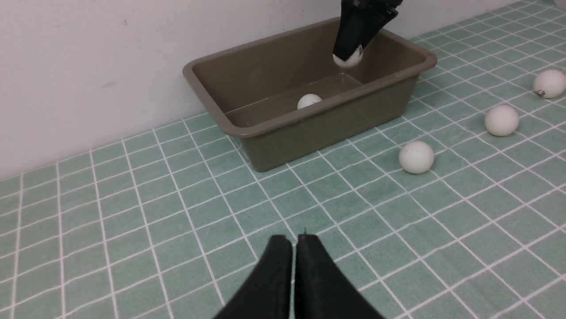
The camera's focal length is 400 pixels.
Question: Now find how far point x=520, y=280 is from point x=312, y=190. Report lengths in cm. Round it.
Answer: 23 cm.

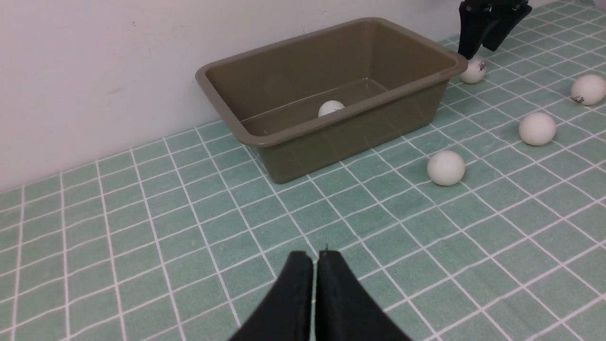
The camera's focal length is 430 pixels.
Question: Now find how far point x=549, y=320 is from point x=249, y=264. Report lengths in cm. Round it.
Answer: 28 cm.

